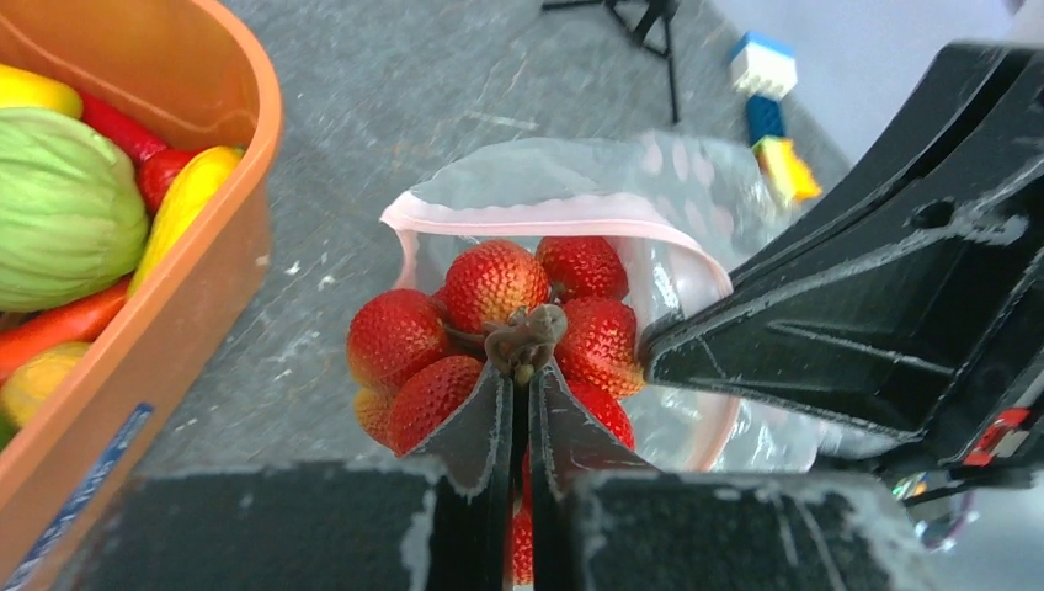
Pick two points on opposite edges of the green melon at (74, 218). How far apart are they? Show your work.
Physical size ≈ 8.9 cm
Opposite edges: (74, 120), (74, 301)
Size in the image = 301 - 120 = 181 px
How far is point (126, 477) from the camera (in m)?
0.280
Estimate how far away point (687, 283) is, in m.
0.148
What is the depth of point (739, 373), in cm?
15.2
